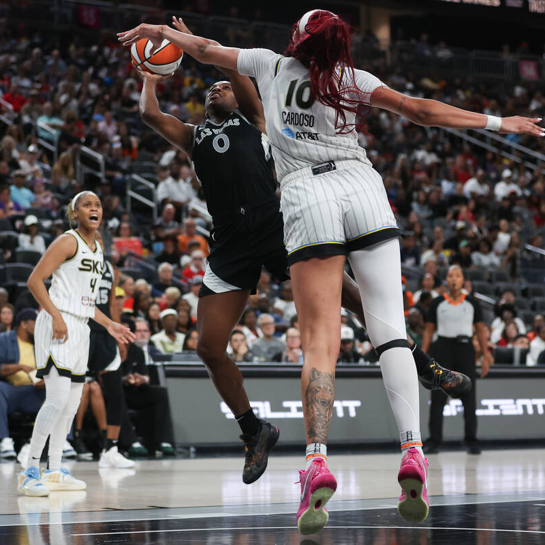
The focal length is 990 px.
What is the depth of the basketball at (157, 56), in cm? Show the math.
Edge pixels: (130, 54), (183, 54)
Actual size ≈ 29.3 cm
Size in the image = 183 - 130 = 53 px
Distance from the camera = focal length · actual size / size in the image = 990 · 29.3 / 53 = 547.3 cm
